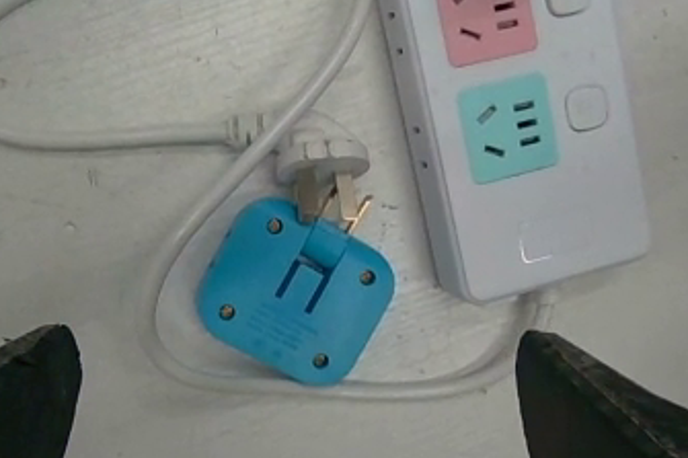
For the slowest grab of the power strip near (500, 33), should the gripper parked at the left or right edge of the picture be used?
[A] left
[B] right
Answer: [A]
Panning which way, right or left, would bring the power strip through the centre of the view before it exits?
[A] left
[B] right
Answer: [B]
